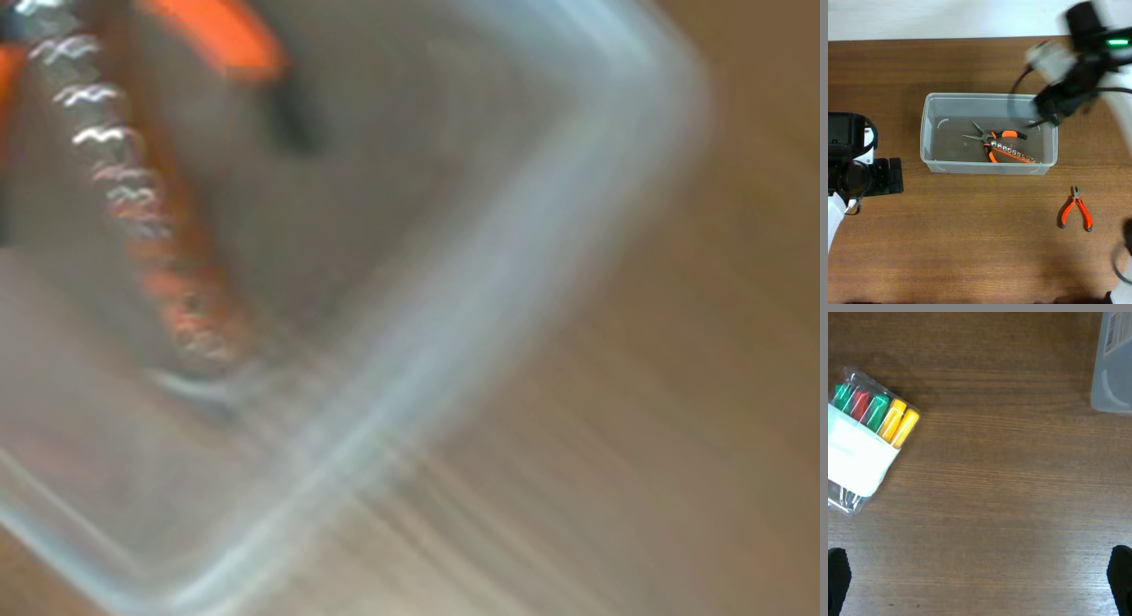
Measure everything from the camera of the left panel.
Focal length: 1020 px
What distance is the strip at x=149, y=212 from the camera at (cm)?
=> 33
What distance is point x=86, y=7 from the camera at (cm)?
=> 32
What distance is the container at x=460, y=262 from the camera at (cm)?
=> 34
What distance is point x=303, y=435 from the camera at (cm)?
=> 34
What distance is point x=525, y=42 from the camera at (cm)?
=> 33
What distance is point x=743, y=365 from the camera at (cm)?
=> 35
